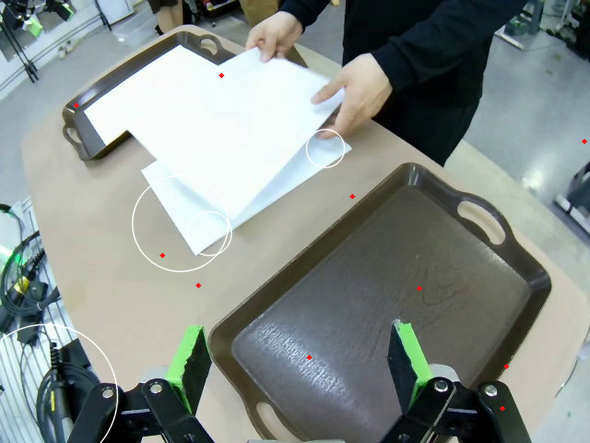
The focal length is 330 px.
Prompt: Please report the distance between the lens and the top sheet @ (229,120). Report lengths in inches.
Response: 18.8 in

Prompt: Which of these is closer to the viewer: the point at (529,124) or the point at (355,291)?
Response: The point at (355,291)

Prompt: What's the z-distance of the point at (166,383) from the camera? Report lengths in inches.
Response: 3.6 in

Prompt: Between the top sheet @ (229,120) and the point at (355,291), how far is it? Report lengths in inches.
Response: 12.1 in

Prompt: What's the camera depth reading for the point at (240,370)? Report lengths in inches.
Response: 14.5 in

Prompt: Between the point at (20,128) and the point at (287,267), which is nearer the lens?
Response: The point at (287,267)

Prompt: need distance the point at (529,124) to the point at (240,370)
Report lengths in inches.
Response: 90.6 in

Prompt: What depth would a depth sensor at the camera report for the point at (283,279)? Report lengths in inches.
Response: 16.0 in

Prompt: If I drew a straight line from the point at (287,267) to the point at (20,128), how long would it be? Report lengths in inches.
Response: 135.8 in

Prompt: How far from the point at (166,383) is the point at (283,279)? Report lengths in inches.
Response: 12.5 in

